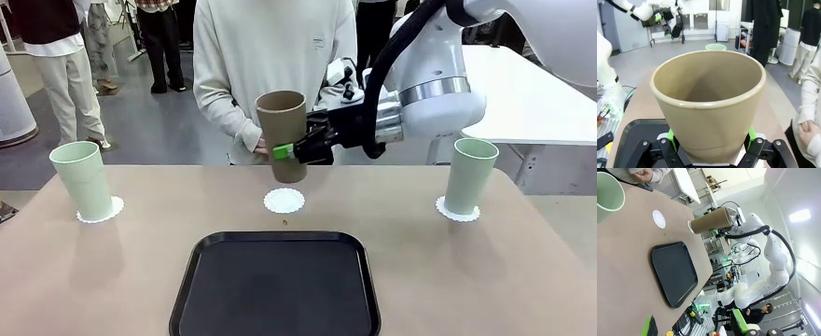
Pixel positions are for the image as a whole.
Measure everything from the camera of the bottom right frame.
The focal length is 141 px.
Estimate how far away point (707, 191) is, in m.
3.977
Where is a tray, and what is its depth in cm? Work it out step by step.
Pixel: (674, 273)
Edges: (664, 244), (685, 299)
Apparent size = √((685 - 664)² + (299 - 244)²) = 59 px
True size ≈ 26.5 cm
Depth = focal length · true size / apparent size = 141 · 26.5 / 59 = 63.3 cm
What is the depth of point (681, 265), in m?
0.715
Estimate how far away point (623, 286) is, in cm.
35.5
